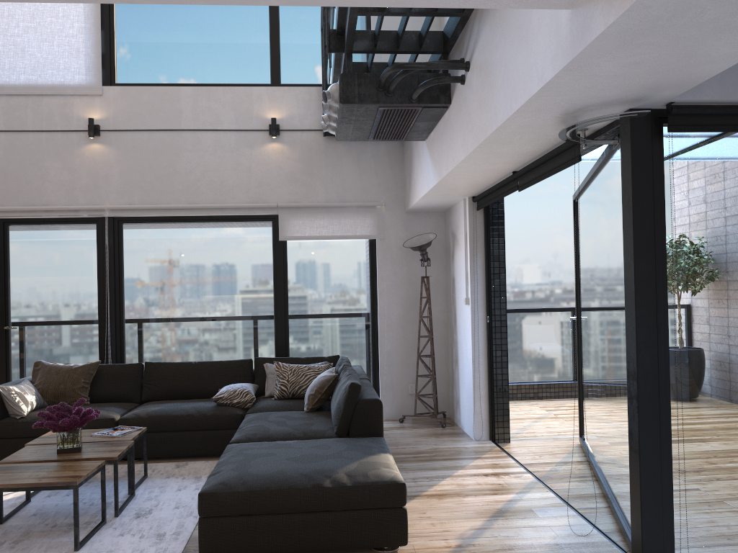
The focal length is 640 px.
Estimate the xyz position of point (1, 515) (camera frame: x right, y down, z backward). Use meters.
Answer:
(-2.07, 1.29, -3.60)

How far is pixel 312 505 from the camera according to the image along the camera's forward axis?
3.04 m

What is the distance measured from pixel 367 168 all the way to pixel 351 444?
3309mm

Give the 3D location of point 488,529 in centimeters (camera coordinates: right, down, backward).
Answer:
(63, 128, -337)

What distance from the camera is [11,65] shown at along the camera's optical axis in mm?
6040

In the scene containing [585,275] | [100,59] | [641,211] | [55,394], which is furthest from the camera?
[100,59]

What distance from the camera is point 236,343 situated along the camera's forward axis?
6276 mm

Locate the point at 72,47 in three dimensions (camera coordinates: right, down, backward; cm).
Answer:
(-283, -227, -609)

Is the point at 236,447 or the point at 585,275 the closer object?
the point at 236,447

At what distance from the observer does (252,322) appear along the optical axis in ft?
20.6

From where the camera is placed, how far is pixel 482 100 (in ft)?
11.0

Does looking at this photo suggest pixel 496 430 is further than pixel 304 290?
No

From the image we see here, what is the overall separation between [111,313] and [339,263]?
225cm

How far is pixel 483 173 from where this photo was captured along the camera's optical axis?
4300 millimetres

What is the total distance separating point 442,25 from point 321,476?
111 inches

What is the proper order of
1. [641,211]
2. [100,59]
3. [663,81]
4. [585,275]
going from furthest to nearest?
[100,59] → [585,275] → [641,211] → [663,81]

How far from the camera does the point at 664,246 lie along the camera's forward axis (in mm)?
2845

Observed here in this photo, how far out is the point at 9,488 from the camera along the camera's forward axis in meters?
3.18

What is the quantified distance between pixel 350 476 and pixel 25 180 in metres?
4.71

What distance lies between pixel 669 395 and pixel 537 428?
3.23 m

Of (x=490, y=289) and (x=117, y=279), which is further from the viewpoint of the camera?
(x=117, y=279)

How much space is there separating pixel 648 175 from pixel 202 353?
4613 millimetres

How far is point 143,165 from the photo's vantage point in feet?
20.1
